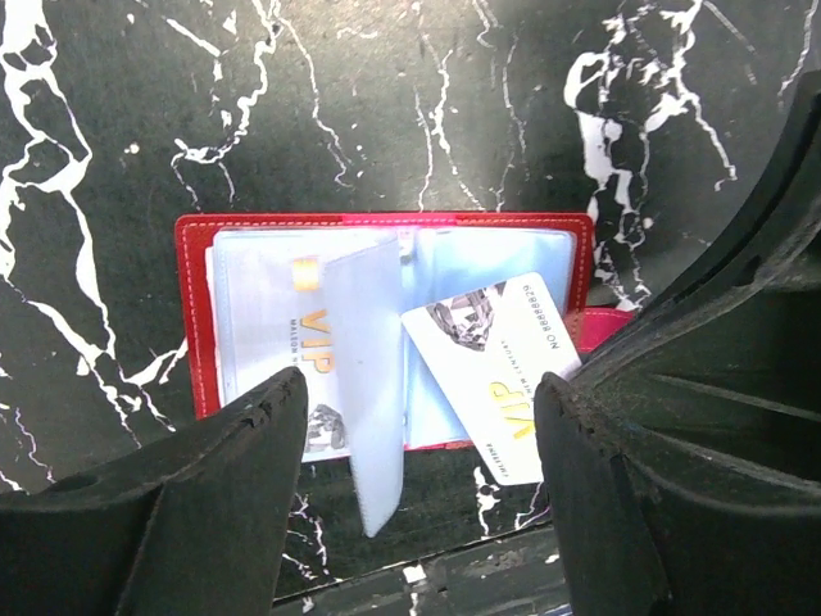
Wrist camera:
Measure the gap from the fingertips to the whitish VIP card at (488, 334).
4.9 cm
